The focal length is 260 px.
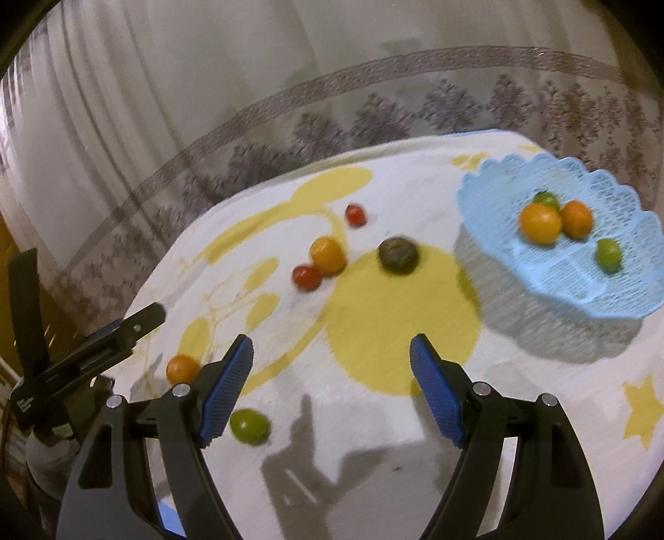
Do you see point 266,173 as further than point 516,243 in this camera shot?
Yes

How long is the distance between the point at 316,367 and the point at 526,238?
0.22 meters

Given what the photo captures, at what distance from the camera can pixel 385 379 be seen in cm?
16.9

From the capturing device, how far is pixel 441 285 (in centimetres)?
20.3

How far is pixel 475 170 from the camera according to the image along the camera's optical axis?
28.4 centimetres

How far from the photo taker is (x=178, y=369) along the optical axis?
0.695ft

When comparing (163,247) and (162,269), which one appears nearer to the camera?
(162,269)

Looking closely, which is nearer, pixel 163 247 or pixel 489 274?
pixel 489 274

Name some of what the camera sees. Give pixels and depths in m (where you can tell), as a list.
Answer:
- dark fruit (397,254): 0.227 m
- pale blue lattice basket (623,291)
- yellow-orange fruit (327,254): 0.249 m
- green fruit (248,425): 0.155 m

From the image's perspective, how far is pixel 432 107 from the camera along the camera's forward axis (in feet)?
1.42

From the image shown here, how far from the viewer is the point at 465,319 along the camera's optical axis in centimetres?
17.3

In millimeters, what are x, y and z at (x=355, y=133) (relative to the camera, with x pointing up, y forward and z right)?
(304, 503, 57)

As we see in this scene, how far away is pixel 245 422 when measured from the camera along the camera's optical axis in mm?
156

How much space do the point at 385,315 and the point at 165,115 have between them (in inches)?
26.77

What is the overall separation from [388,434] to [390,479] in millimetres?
32

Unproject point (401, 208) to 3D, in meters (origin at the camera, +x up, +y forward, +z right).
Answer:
(0.078, 0.301, 0.088)

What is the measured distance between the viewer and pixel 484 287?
0.592ft

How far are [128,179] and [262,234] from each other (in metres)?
0.52
